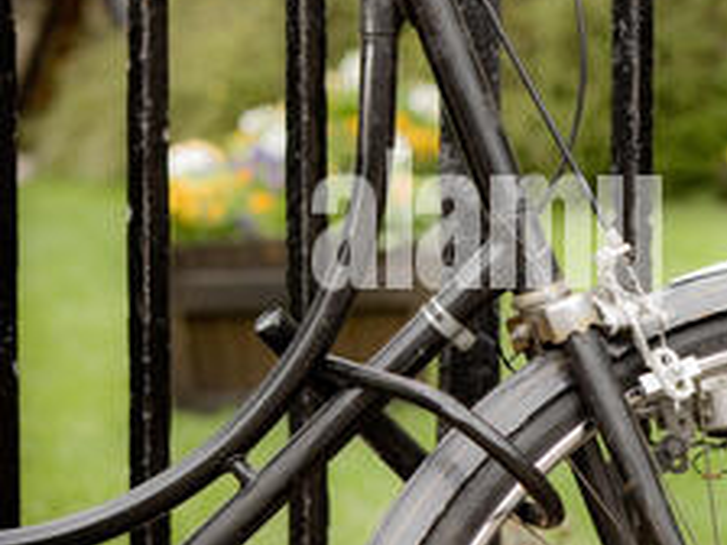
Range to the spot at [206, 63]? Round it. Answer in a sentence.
The spot at [206, 63] has a depth from the camera of 6.1m.
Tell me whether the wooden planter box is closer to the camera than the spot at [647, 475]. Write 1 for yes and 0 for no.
0
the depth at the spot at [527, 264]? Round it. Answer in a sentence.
From the viewpoint of this photo, the spot at [527, 264] is 1.9m away.
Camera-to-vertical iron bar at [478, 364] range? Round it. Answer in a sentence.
The z-distance from the camera to the vertical iron bar at [478, 364] is 2.1m.
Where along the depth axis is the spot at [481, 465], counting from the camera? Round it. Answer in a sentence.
Seen from the camera, the spot at [481, 465] lies at a depth of 1.8m.
